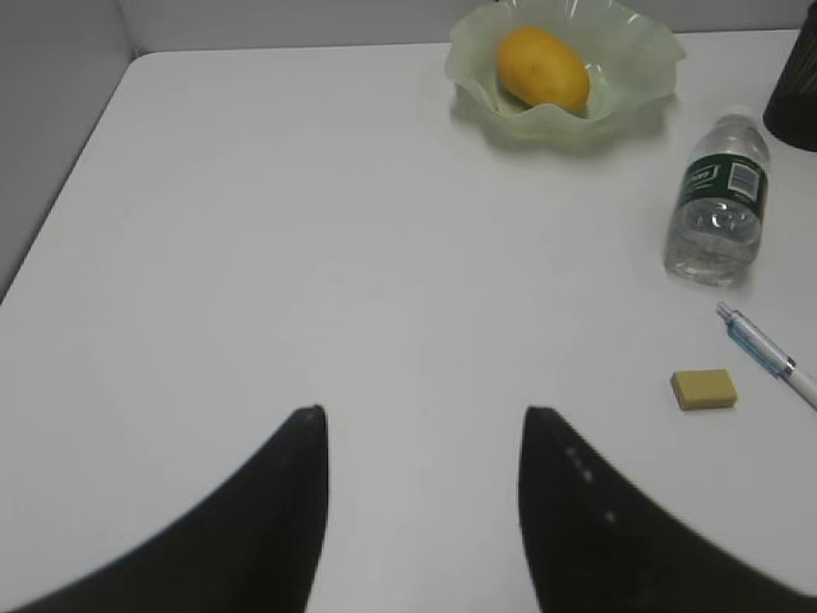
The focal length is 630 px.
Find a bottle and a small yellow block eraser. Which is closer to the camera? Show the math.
Bottle: at (712, 239), depth: about 42.1 cm
Small yellow block eraser: at (698, 388), depth: about 38.2 cm
Comparison: 38.2 < 42.1
Closer: small yellow block eraser
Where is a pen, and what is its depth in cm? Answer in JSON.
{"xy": [744, 332], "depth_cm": 41.3}
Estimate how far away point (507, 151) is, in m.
0.558
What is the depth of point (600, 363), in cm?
40.9
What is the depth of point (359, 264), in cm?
47.3
